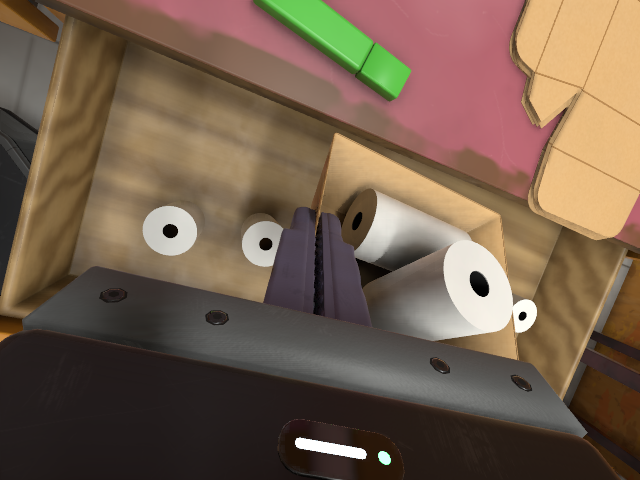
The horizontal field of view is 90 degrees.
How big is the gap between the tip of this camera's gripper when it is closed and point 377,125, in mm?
119

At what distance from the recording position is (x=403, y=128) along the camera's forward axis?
0.259 meters

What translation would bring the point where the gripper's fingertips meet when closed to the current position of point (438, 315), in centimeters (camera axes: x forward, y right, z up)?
(-3.4, 6.0, -4.2)

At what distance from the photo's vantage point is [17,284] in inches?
10.05

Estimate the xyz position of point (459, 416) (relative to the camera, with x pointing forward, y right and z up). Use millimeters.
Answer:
(60, 26, -33)

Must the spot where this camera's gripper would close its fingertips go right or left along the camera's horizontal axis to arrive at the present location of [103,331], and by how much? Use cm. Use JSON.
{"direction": "left", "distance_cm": 3.4}

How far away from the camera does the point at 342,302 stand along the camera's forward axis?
0.103m

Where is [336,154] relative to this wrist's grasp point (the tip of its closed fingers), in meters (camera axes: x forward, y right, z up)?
(0.012, 0.014, 0.047)

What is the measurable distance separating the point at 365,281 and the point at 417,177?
7.8 centimetres

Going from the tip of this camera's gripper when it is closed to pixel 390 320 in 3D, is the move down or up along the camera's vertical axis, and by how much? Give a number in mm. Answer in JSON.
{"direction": "down", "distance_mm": 51}

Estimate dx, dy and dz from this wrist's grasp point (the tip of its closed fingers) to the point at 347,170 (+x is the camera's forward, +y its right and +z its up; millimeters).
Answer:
(21, 22, 39)

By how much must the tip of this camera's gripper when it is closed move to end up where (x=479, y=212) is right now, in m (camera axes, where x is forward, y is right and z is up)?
(0.042, 0.117, 0.013)

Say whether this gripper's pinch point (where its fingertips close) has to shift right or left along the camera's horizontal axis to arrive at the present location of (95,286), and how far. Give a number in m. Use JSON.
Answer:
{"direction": "left", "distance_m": 0.042}

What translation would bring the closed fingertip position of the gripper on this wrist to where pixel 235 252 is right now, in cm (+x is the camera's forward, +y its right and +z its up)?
(19.4, -9.6, -2.1)

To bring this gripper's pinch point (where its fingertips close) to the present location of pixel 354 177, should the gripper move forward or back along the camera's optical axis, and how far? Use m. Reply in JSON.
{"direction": "forward", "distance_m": 0.025}

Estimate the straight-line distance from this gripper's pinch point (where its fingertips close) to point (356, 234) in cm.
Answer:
3.0

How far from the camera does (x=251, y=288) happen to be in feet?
1.288

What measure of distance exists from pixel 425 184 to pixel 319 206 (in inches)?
3.47

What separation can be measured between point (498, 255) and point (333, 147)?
5.23 inches

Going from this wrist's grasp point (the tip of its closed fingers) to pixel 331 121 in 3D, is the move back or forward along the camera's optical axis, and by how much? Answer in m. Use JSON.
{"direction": "forward", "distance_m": 0.069}
